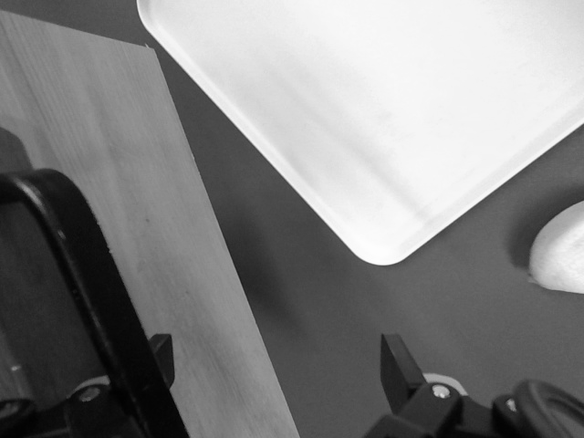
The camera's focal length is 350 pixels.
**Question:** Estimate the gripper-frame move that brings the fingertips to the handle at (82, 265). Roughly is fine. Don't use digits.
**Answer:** Left five centimetres; up five centimetres; back five centimetres

